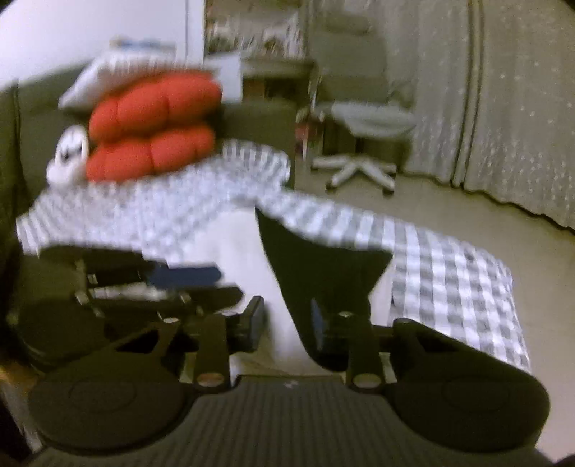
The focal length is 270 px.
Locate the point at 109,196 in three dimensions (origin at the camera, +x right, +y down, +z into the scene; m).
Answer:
(-0.378, -0.090, 0.470)

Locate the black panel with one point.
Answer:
(316,269)

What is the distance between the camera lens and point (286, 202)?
422 millimetres

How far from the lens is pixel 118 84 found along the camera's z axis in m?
0.443

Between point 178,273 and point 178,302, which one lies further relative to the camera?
point 178,273

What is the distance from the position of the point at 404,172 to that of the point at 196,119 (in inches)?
55.25

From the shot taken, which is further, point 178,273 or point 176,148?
point 176,148

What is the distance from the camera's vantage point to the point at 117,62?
394mm

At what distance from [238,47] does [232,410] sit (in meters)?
1.721

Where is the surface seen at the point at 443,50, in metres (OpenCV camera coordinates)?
(0.913, -1.110, 1.076)

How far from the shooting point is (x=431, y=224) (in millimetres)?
1120

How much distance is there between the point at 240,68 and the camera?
1.000m

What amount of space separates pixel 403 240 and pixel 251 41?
1636mm

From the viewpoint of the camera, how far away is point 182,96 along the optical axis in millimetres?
496

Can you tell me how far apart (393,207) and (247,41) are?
4.356ft

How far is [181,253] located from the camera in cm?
30.6

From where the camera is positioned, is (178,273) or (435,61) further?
(435,61)

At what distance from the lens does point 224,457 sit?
0.033 metres
